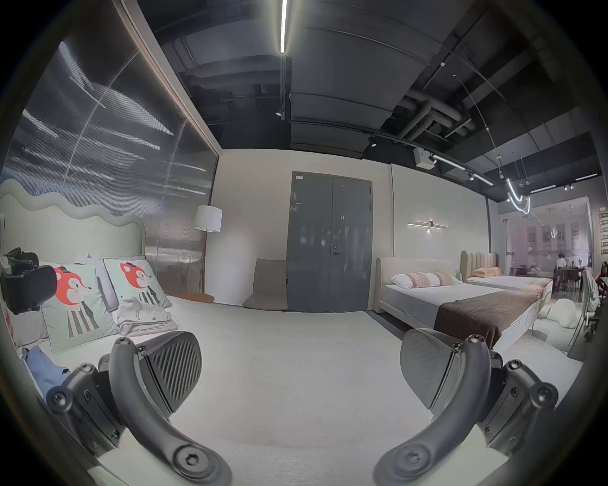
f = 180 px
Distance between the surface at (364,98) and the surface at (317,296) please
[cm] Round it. 293 centimetres
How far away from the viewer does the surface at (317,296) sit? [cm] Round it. 288 centimetres
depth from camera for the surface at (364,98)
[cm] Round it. 161 centimetres
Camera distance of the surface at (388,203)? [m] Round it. 3.05 metres
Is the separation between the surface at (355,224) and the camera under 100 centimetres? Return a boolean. false
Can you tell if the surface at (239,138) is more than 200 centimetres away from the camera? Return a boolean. true
